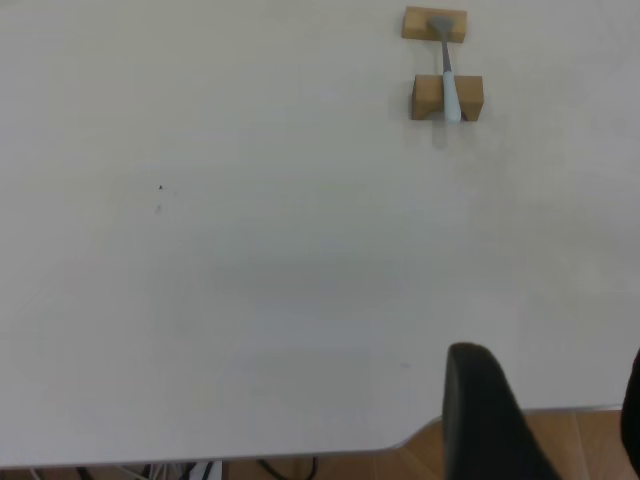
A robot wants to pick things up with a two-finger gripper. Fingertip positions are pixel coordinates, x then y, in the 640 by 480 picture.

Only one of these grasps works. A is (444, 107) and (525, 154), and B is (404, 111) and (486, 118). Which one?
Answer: B

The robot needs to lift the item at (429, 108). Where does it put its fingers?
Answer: [[397, 109], [493, 118]]

